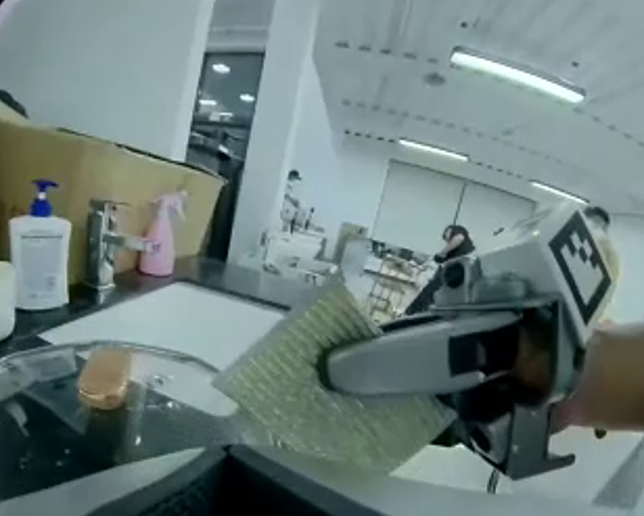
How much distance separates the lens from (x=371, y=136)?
6450 millimetres

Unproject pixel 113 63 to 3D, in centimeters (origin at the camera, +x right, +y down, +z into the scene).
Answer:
(-80.2, -86.9, 104.9)

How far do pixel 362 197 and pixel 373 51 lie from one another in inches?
138.13

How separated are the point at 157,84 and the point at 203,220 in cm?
61.9

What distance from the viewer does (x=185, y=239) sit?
895mm

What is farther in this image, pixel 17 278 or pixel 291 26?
pixel 291 26

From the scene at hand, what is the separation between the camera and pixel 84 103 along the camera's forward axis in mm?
1069

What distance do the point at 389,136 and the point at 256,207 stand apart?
4.763 metres

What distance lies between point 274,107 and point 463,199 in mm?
5440

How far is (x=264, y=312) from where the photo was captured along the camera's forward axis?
672mm

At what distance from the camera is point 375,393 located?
155 millimetres

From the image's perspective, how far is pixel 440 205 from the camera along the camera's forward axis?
21.188ft

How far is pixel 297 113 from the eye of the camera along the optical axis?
193.1 cm

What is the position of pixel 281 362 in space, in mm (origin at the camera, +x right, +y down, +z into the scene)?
(-20, 55, 160)

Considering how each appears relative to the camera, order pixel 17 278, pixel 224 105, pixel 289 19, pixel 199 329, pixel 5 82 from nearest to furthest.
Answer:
pixel 17 278, pixel 199 329, pixel 5 82, pixel 289 19, pixel 224 105

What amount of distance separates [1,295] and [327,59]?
412.9 cm

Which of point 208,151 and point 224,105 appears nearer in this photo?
point 208,151

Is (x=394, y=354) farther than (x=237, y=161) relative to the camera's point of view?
No

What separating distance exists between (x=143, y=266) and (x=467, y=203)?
21.829 ft

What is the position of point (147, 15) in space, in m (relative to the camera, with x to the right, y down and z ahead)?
(-0.629, -1.047, 1.027)

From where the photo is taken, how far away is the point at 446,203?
641.6 centimetres

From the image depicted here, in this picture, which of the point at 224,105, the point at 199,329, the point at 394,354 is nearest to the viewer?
the point at 394,354

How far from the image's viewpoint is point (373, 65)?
11.739 ft
